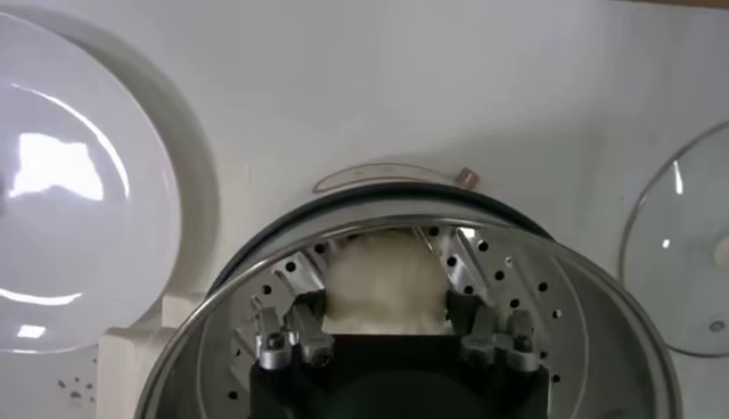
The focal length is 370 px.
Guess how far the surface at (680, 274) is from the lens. 42.1 cm
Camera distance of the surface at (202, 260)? 39.3 cm
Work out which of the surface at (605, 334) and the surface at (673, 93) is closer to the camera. the surface at (605, 334)
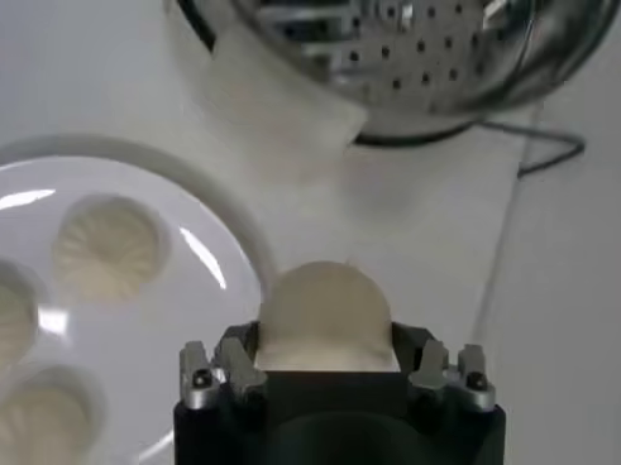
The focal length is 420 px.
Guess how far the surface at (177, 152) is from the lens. 39.6 cm
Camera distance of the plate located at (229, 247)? 39.1 cm
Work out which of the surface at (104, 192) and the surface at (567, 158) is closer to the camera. the surface at (104, 192)
